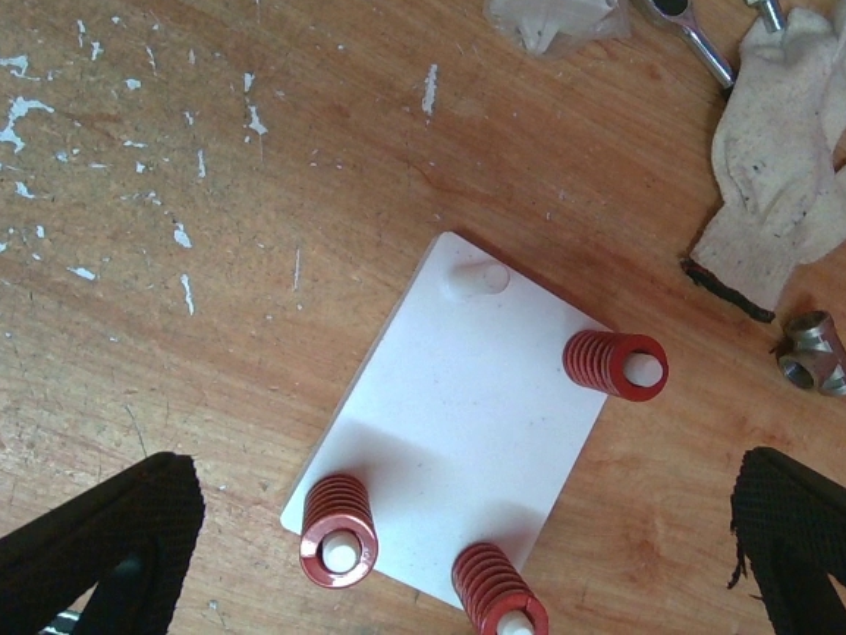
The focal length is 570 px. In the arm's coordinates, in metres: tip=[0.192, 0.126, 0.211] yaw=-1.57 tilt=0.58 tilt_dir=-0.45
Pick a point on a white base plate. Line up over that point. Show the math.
White base plate: pixel (466, 401)
Spot straight below the gripper: (367, 369)
Gap right in the picture ≈ 0.049 m
Gap up in the picture ≈ -0.017 m
Picture right, in the arm's axes = (cos(yaw), sin(yaw)) = (cos(-1.57), sin(-1.57)) = (0.001, -1.000)
Picture up, in the arm's axes = (-sin(yaw), cos(yaw)) = (1.000, 0.001)
Move = gap right × picture right + gap up × picture up = 0.049 × (0.001, -1.000) + (-0.017) × (1.000, 0.001) = (-0.017, -0.049) m
Goal = tip + move = (0.192, 0.126) + (-0.017, -0.049) = (0.175, 0.077) m
Distance to move = √((-0.017)² + (-0.049)²) = 0.052 m
Lined up before moving (within 0.02 m)? 0.052 ≥ 0.02, so no
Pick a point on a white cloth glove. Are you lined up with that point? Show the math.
White cloth glove: pixel (796, 166)
Spot straight below the gripper: (367, 369)
Gap right in the picture ≈ 0.247 m
Gap up in the picture ≈ 0.109 m
Picture right, in the arm's axes = (cos(yaw), sin(yaw)) = (cos(-1.57), sin(-1.57)) = (0.001, -1.000)
Picture up, in the arm's axes = (-sin(yaw), cos(yaw)) = (1.000, 0.001)
Move = gap right × picture right + gap up × picture up = 0.247 × (0.001, -1.000) + 0.109 × (1.000, 0.001) = (0.109, -0.247) m
Goal = tip + move = (0.192, 0.126) + (0.109, -0.247) = (0.301, -0.121) m
Distance to move = √(0.109² + (-0.247)²) = 0.270 m
Lined up (within 0.02 m)? 0.270 ≥ 0.02, so no
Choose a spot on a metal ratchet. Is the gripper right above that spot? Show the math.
Metal ratchet: pixel (686, 5)
Spot straight below the gripper: (367, 369)
Gap right in the picture ≈ 0.182 m
Gap up in the picture ≈ 0.202 m
Picture right, in the arm's axes = (cos(yaw), sin(yaw)) = (cos(-1.57), sin(-1.57)) = (0.001, -1.000)
Picture up, in the arm's axes = (-sin(yaw), cos(yaw)) = (1.000, 0.001)
Move = gap right × picture right + gap up × picture up = 0.182 × (0.001, -1.000) + 0.202 × (1.000, 0.001) = (0.202, -0.182) m
Goal = tip + move = (0.192, 0.126) + (0.202, -0.182) = (0.394, -0.056) m
Distance to move = √(0.202² + (-0.182)²) = 0.272 m
Lined up (within 0.02 m)? 0.272 ≥ 0.02, so no
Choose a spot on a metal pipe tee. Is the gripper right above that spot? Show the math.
Metal pipe tee: pixel (815, 357)
Spot straight below the gripper: (367, 369)
Gap right in the picture ≈ 0.258 m
Gap up in the picture ≈ -0.002 m
Picture right, in the arm's axes = (cos(yaw), sin(yaw)) = (cos(-1.57), sin(-1.57)) = (0.001, -1.000)
Picture up, in the arm's axes = (-sin(yaw), cos(yaw)) = (1.000, 0.001)
Move = gap right × picture right + gap up × picture up = 0.258 × (0.001, -1.000) + (-0.002) × (1.000, 0.001) = (-0.002, -0.258) m
Goal = tip + move = (0.192, 0.126) + (-0.002, -0.258) = (0.190, -0.132) m
Distance to move = √((-0.002)² + (-0.258)²) = 0.258 m
Lined up (within 0.02 m)? 0.258 ≥ 0.02, so no
